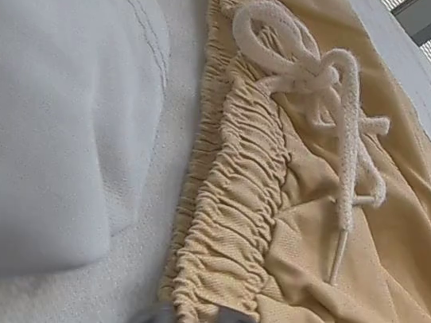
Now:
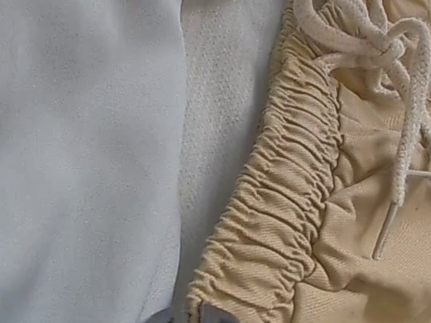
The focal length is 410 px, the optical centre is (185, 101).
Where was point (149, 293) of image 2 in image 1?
moved
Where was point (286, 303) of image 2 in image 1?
moved
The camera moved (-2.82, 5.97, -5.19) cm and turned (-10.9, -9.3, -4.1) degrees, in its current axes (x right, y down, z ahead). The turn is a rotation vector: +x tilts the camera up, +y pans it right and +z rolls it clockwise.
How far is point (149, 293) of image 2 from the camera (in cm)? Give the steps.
Same point in image 1: it moved, so can't triangulate
Depth ≈ 7.8 cm
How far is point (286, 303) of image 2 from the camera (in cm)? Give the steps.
Same point in image 1: it moved, so can't triangulate
Depth ≈ 9.5 cm
